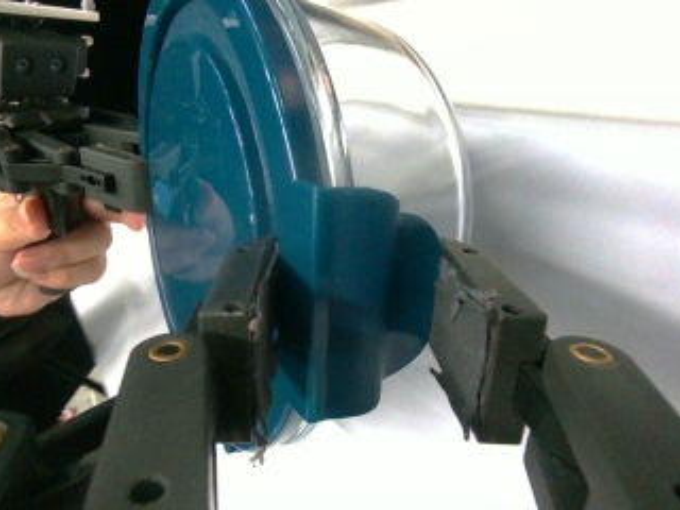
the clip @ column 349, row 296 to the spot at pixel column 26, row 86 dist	242 mm
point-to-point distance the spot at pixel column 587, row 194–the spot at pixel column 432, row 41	135 mm
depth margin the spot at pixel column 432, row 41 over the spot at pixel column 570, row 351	194 mm
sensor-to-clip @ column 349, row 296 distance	92 mm
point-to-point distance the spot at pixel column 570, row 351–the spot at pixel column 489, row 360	12 mm
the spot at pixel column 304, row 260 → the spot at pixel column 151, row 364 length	35 mm
